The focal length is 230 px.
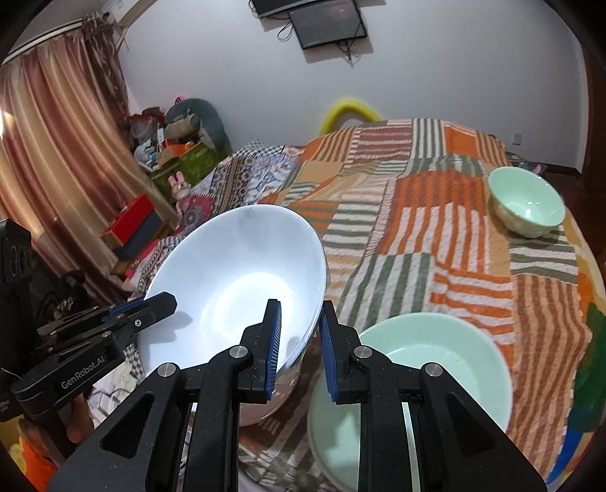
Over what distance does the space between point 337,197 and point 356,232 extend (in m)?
0.100

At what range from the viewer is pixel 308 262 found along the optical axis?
5.63 inches

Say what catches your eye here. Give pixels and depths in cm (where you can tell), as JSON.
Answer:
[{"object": "white bowl", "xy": [235, 280], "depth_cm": 18.4}, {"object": "small green bowl", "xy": [527, 204]}, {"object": "pale green plate", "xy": [463, 358], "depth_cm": 16.4}]

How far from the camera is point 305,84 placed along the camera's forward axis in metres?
1.198

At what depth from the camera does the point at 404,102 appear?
3.684ft

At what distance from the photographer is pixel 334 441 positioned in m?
0.156

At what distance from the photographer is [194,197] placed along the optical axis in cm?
92.2

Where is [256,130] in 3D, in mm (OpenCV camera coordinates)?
(-293, -883, 1514)

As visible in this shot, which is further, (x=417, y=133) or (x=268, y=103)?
(x=268, y=103)

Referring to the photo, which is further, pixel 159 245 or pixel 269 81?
pixel 269 81

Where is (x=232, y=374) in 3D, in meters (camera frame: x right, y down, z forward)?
(-0.020, 0.039, 0.066)

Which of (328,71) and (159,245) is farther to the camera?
(328,71)

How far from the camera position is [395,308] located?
0.771 ft

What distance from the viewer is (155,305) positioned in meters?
0.146

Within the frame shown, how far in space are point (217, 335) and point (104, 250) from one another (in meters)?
1.541

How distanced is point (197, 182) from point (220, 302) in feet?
4.674

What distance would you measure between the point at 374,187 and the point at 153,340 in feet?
1.332

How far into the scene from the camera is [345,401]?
0.063m
